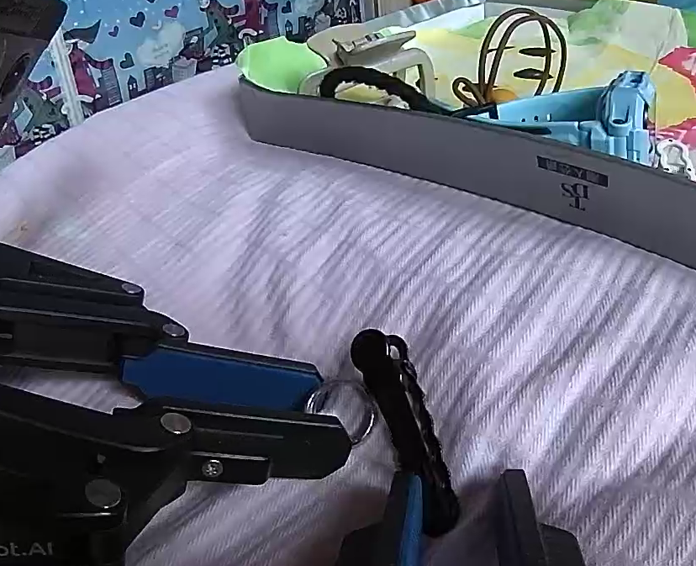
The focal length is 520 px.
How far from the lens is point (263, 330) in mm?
157

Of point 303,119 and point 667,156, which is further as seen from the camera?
point 303,119

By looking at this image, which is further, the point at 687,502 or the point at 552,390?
the point at 552,390

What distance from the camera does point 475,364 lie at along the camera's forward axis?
4.97 inches

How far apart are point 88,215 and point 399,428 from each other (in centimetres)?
17.8

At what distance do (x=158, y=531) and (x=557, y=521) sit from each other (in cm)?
9.4

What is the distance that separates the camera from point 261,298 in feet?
0.543

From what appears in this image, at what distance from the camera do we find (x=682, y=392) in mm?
98

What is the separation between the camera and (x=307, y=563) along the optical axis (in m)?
0.102

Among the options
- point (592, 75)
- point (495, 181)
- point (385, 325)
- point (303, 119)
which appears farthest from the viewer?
point (592, 75)

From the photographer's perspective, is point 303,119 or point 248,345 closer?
point 248,345

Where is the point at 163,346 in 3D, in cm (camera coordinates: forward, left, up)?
(13.4, 5.1, -1.6)

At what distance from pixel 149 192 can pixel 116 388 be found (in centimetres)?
11.3

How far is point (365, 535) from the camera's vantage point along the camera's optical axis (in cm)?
8.8

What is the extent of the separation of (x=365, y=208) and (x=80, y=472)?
0.134 meters

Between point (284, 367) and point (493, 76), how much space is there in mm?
225

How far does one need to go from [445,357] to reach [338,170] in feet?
0.359

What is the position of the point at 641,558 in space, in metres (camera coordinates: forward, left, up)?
(0.074, -0.053, -0.050)

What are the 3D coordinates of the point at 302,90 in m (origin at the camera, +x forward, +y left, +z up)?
(0.224, 0.023, 0.087)

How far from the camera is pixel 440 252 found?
6.27 inches

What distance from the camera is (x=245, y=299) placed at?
0.167 meters

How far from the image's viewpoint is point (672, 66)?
10.40 inches

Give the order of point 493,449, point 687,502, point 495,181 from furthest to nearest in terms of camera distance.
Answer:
point 495,181, point 493,449, point 687,502
